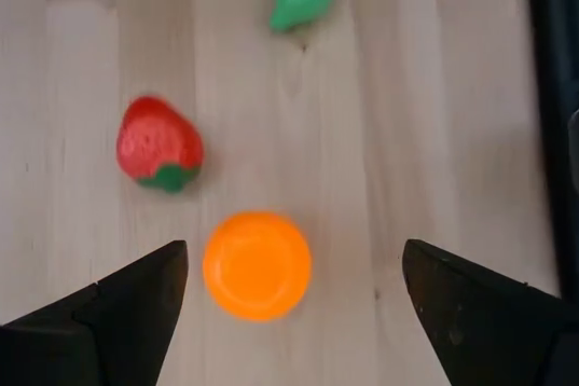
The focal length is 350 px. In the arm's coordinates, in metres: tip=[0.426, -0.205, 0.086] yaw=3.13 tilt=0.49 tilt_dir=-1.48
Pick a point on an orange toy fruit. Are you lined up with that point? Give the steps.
Orange toy fruit: at (257, 265)
Going straight down, the gripper lands at: (284, 254)
Offset right in the picture: about -0.013 m
Offset up in the picture: about -0.004 m
Picture right, in the arm's axes = (cos(yaw), sin(yaw)) = (cos(3.13), sin(3.13)) = (-1.000, 0.012)
Picture up, in the arm's axes = (-sin(yaw), cos(yaw)) = (-0.012, -1.000)
Move = offset right * picture right + offset up * picture up = -0.013 * (-1.000, 0.012) + (-0.004) * (-0.012, -1.000) = (0.013, 0.004) m
Target = tip + move = (0.426, -0.205) + (0.013, 0.004) = (0.439, -0.201) m
Length of the move = sqrt(0.013^2 + 0.004^2) = 0.014 m
Lined up (within 0.02 m)? 0.014 < 0.02, so yes
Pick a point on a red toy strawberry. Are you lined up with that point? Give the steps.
Red toy strawberry: at (157, 145)
Going straight down, the gripper lands at: (284, 254)
Offset right in the picture: about -0.059 m
Offset up in the picture: about 0.050 m
Picture right, in the arm's axes = (cos(yaw), sin(yaw)) = (cos(3.13), sin(3.13)) = (-1.000, 0.012)
Picture up, in the arm's axes = (-sin(yaw), cos(yaw)) = (-0.012, -1.000)
Move = offset right * picture right + offset up * picture up = -0.059 * (-1.000, 0.012) + 0.050 * (-0.012, -1.000) = (0.058, -0.051) m
Target = tip + move = (0.426, -0.205) + (0.058, -0.051) = (0.484, -0.256) m
Length of the move = sqrt(0.058^2 + (-0.051)^2) = 0.077 m
Lined up (within 0.02 m)? 0.077 >= 0.02, so no
